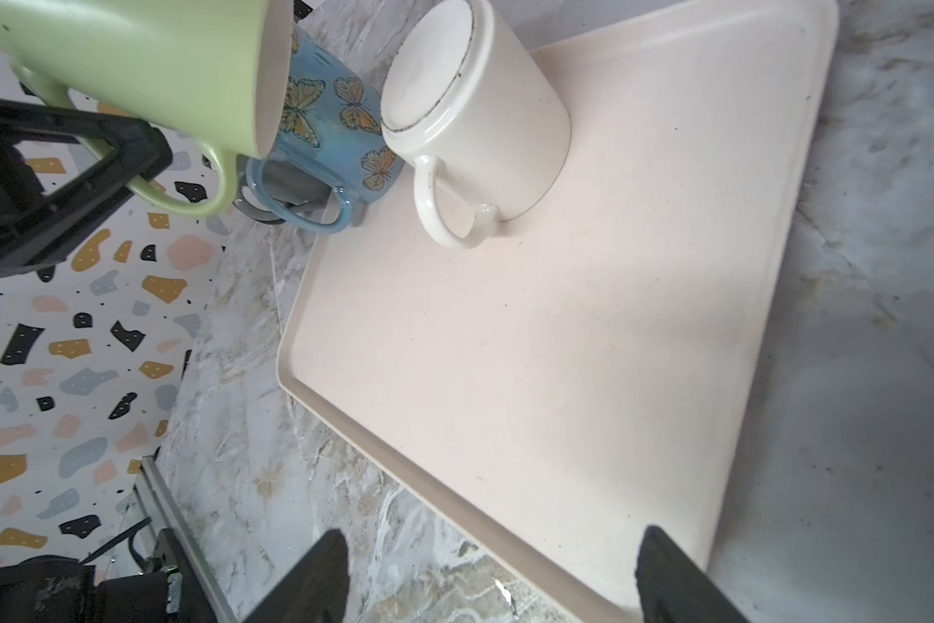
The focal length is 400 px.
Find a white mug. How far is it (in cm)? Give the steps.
Position in the image: (475, 121)
Edge pixels: (405, 160), (538, 68)
Size in pixels = sqrt((538 - 405)^2 + (160 - 68)^2) = 162 px
True size: about 8.2 cm
Depth = focal length * true size / size in pixels = 400 * 8.2 / 162 = 20.2 cm
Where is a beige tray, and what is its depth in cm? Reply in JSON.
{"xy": [534, 371], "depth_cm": 21.2}
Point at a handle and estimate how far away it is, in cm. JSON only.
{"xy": [428, 165], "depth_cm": 20.1}
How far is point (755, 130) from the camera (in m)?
0.171
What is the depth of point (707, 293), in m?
0.167
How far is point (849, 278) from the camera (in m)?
0.142
